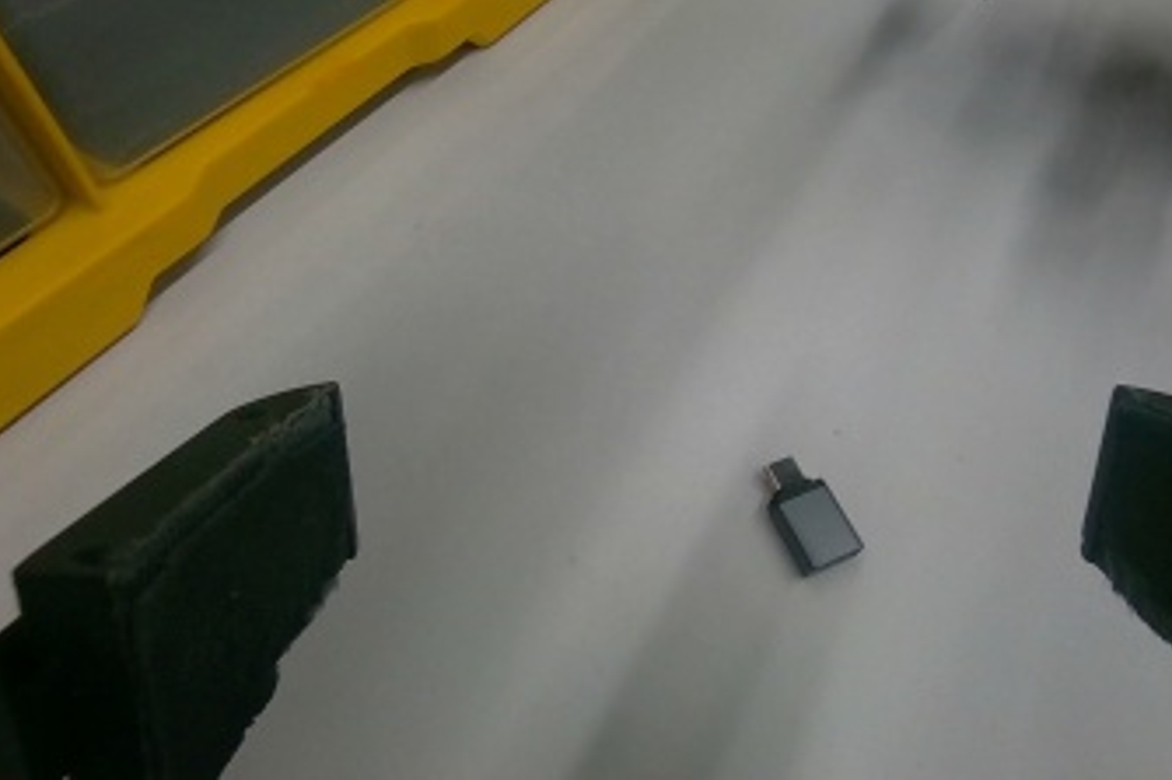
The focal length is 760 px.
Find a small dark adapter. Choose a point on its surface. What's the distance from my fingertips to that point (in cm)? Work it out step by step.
Where the fingertips would meet: at (719, 404), depth ~ 11.2 cm
Small dark adapter: at (806, 515), depth ~ 17.0 cm
Forward = object depth - fingertip depth = 17.0 - 11.2 = 5.8 cm
Right of the fingertips ~ 2.5 cm
Down from the fingertips ~ 2.9 cm
Distance = sqrt(forward**2 + right**2 + down**2) = sqrt(5.8**2 + 2.5**2 + 2.9**2) = 6.9 cm
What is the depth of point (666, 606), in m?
0.162
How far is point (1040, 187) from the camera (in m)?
0.258
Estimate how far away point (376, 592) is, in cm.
15.5
